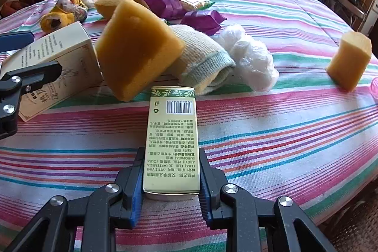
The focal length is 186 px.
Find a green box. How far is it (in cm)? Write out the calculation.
Location: (171, 139)
Edge pixels: (146, 139), (198, 140)
Apparent size = sqrt((198 - 146)^2 + (140 - 139)^2) = 52 px
Actual size: about 2.9 cm
Depth = focal length * actual size / apparent size = 186 * 2.9 / 52 = 10.4 cm
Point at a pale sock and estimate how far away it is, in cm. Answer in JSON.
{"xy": [201, 68], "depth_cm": 14.1}
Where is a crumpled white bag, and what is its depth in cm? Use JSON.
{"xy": [250, 58], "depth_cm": 15.6}
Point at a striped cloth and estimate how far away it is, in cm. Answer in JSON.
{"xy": [291, 122], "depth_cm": 14.9}
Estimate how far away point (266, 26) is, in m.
0.263
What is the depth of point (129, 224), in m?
0.064
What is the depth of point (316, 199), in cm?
10.4
